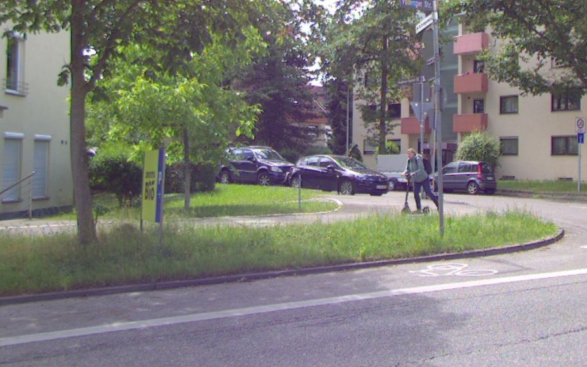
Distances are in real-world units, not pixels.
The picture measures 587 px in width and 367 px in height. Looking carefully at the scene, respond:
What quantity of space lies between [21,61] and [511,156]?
31.8 meters

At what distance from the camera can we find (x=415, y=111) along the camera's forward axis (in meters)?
21.0

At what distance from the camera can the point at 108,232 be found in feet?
30.7

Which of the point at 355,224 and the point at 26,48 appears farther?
the point at 26,48

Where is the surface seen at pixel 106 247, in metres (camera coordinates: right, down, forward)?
(-2.45, 0.80, 8.51)

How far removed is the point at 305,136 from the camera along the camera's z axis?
54604 millimetres

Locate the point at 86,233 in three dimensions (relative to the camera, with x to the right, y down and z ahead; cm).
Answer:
(-276, 63, 868)

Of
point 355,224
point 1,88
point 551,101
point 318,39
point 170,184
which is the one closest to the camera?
point 355,224

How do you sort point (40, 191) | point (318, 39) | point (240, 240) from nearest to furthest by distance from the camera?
point (240, 240)
point (40, 191)
point (318, 39)

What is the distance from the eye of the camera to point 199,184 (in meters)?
23.9

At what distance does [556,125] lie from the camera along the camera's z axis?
39.6 meters

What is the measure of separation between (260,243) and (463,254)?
3.27m

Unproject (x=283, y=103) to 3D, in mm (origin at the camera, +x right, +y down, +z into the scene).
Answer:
(-798, -6244, 51334)

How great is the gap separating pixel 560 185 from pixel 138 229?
846 inches

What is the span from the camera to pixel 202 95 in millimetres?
16390

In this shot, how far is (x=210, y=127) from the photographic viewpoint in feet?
50.6

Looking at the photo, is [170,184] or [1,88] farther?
[170,184]

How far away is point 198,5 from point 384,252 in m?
5.14

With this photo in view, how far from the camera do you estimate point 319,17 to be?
40.1 m

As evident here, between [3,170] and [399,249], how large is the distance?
1499cm

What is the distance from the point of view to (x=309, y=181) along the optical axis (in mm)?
23887

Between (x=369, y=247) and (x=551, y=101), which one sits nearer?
(x=369, y=247)

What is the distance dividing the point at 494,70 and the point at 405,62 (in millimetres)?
5459
